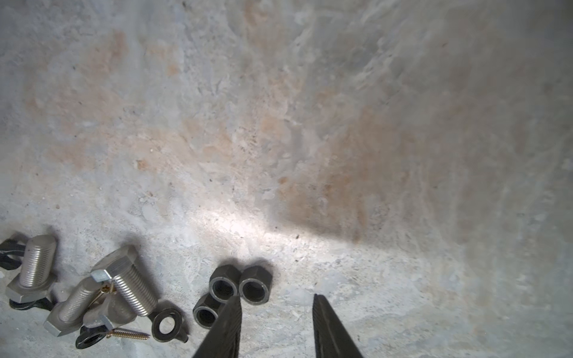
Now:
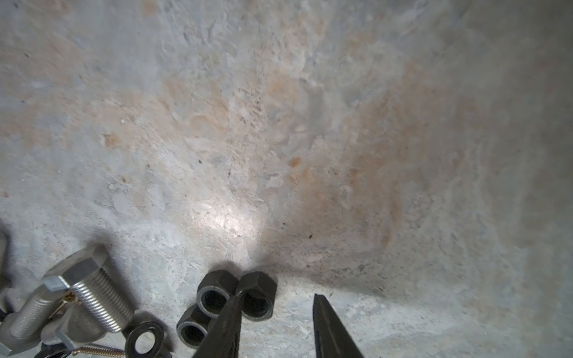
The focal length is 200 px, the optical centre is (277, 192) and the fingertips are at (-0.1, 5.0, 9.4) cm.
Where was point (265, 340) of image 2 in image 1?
[264, 322]
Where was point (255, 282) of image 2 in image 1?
[254, 275]
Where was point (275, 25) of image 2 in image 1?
[265, 82]
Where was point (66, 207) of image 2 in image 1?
[105, 216]
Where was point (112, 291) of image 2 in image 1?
[141, 283]
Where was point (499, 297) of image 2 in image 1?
[447, 284]
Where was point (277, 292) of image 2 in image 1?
[273, 282]
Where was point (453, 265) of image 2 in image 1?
[409, 258]
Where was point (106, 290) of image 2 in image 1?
[136, 282]
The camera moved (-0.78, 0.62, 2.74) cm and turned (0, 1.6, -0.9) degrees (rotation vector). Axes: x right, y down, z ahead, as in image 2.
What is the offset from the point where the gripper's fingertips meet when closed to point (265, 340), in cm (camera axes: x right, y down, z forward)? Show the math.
Same point in image 1: (264, 322)
Lens distortion: small
With the camera's turn undone = (264, 322) rotated by (0, -1.6, 0.9) degrees = (256, 322)
Shift in y = 322 - 340 = -18 px
Pixels from centre = 322 - 192 = 130 px
Depth = (focal length * move down - pixels from centre * move ahead) / shift = (200 * 0.62 - 130 * 2.74) / (-18) = (124 - 356.2) / (-18) = -232.2 / (-18) = 12.9 cm
Right of the camera ≈ -0.7 cm
Down from the camera ≈ 8.9 cm
Offset = (right, down, depth) - fingertips = (-0.7, 8.9, 12.9) - (-0.1, 5.0, 9.4) = (-0.6, 3.9, 3.5) cm
Between the fingers? no
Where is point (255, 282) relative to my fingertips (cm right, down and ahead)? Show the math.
Same point in image 1: (254, 275)
Lens distortion: small
With the camera's turn undone = (254, 275) rotated by (0, -1.6, 0.9) degrees = (247, 275)
Shift in x = 247 - 255 = -8 px, too small to triangulate
Estimated depth ≈ 10.4 cm
Right of the camera ≈ -1.1 cm
Down from the camera ≈ 4.4 cm
Offset = (right, down, depth) - fingertips = (-1.1, 4.4, 10.4) - (-0.1, 5.0, 9.4) = (-1.0, -0.6, 1.0) cm
Between the fingers? maybe
